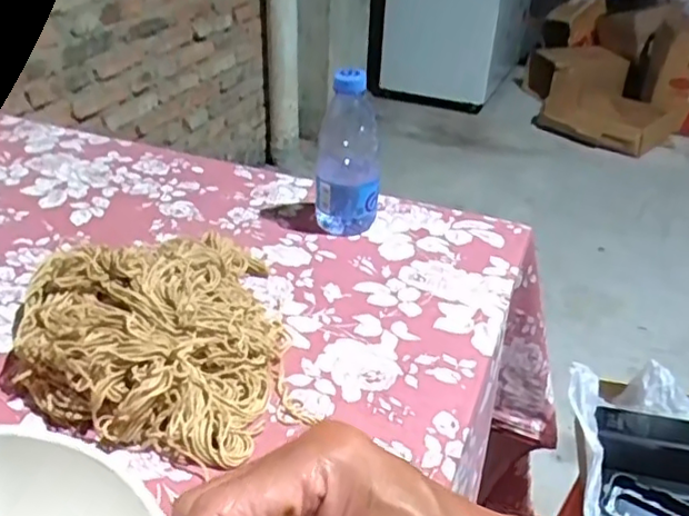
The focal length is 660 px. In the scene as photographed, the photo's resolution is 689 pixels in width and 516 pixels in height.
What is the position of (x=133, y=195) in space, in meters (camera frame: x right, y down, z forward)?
(-0.239, -0.071, 0.754)

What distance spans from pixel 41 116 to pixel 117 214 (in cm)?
104.8

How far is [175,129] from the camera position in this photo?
2202 millimetres

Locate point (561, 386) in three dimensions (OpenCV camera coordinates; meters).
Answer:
(0.617, 0.365, 1.888)

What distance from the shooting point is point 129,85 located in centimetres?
190.5

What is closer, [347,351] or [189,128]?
[347,351]

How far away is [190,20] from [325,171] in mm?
1756

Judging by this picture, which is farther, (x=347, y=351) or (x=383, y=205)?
(x=383, y=205)

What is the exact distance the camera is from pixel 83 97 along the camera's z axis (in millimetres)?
1722

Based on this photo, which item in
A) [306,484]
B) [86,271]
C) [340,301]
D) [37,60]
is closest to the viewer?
[306,484]

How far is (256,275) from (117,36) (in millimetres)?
1533

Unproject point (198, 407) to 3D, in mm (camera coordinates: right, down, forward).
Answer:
(-99, 101, 451)

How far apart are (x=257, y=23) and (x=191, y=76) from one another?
65.5 centimetres

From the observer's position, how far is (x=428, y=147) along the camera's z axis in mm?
2850

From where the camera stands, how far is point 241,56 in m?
2.63

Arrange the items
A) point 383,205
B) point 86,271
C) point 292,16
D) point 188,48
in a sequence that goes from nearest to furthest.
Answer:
point 86,271 < point 383,205 < point 188,48 < point 292,16

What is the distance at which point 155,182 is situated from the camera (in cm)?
77.9

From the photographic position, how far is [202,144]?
237.4cm

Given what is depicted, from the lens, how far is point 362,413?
48.0 cm

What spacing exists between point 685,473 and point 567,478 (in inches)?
28.57

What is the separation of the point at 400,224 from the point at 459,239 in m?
0.07

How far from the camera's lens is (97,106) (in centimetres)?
177.3
